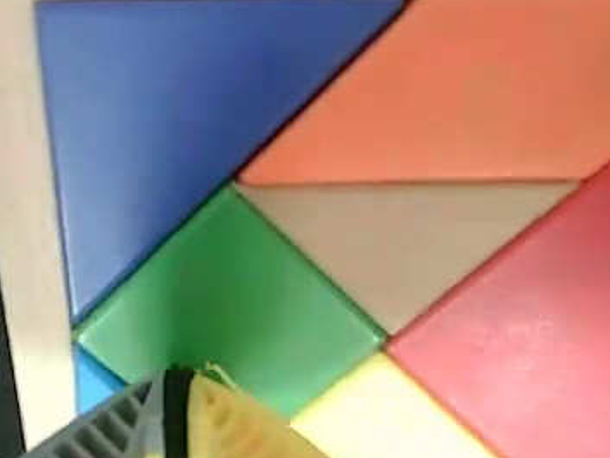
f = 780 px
Query: Depth to the point at (x=564, y=158), please. Report lengths in cm.
Result: 11.7 centimeters
Query: Depth to the point at (x=108, y=325), please. Report lengths in cm.
Result: 12.5 centimeters
Query: Depth to the point at (x=237, y=144), please. Report lengths in cm.
Result: 11.5 centimeters
Query: Depth to the point at (x=448, y=165), please. Report lengths in cm.
Result: 11.7 centimeters
Query: Depth to the point at (x=292, y=381), please. Report lengths in cm.
Result: 13.1 centimeters
Query: Depth to the point at (x=534, y=204), please. Report lengths in cm.
Result: 12.1 centimeters
Query: does the point at (x=469, y=292) sit further than 5 centimeters away from the lens
Result: yes
Query: What distance is there between the point at (x=448, y=165) and the point at (x=292, y=381)? Report lengths in cm.
Result: 4.3 centimeters
